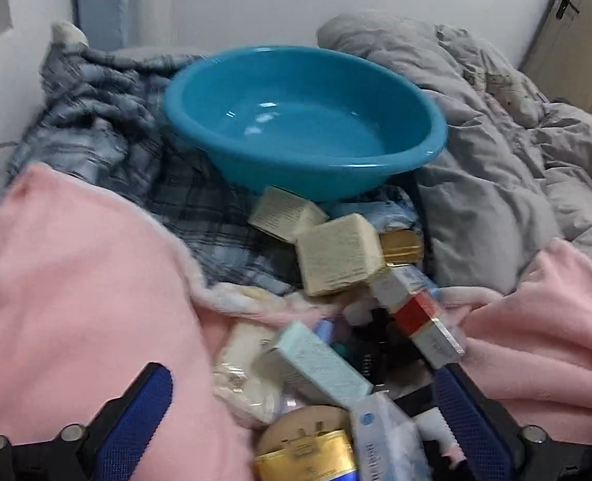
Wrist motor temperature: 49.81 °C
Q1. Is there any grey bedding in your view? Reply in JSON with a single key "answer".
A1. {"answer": "yes"}

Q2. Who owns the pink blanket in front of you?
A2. I can't tell from the photo who owns the pink blanket.

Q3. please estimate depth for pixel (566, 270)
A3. 21.8 centimeters.

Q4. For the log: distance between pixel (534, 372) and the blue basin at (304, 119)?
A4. 44.8 centimeters.

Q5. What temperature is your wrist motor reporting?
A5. My wrist motor is reporting 49.81 °C.

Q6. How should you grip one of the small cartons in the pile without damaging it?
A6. Close the gripper gently on two opposite sides of the carton, using just enough force to lift it without crushing it.

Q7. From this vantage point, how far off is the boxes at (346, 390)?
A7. 20.1 centimeters.

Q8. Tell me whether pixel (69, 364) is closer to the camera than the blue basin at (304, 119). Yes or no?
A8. Yes.

